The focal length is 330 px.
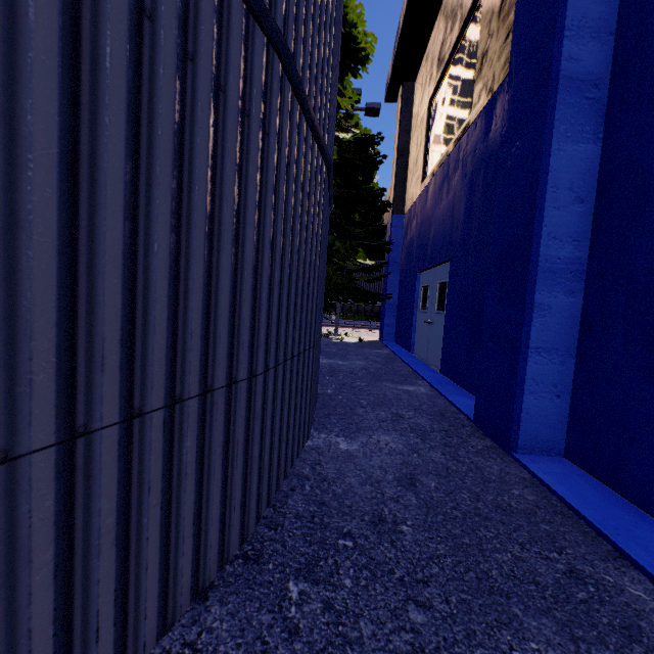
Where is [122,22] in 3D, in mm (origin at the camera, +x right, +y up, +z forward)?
(-604, 896, 964)

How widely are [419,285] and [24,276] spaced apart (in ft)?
32.8

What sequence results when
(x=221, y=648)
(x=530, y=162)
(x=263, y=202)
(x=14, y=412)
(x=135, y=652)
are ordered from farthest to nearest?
1. (x=530, y=162)
2. (x=263, y=202)
3. (x=221, y=648)
4. (x=135, y=652)
5. (x=14, y=412)

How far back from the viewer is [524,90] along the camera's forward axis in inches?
138

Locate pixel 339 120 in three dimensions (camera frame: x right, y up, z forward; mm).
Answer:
(447, 7238, 11438)

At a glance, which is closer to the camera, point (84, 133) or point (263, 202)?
point (84, 133)

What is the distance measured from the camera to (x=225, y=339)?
5.11 ft

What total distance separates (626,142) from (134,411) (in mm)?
4026

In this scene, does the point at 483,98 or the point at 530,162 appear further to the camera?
the point at 483,98

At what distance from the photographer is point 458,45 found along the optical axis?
307 inches

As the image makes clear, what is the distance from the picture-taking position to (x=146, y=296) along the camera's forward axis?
112 cm

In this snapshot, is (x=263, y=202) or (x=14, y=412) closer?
(x=14, y=412)

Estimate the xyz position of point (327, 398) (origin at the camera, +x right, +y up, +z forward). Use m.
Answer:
(0.01, -1.06, 4.90)

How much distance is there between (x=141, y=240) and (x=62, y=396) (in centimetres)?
53

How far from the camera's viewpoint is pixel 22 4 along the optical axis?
0.75 metres

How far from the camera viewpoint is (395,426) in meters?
3.91

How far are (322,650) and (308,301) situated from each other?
219 centimetres

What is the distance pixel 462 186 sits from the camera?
6.61 metres

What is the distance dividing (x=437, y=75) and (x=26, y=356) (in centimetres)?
1166

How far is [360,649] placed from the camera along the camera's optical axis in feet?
4.42

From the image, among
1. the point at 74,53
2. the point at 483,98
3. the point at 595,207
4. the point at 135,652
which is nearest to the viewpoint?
the point at 74,53

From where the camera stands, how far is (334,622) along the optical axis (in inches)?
57.1

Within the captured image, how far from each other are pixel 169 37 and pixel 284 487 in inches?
102
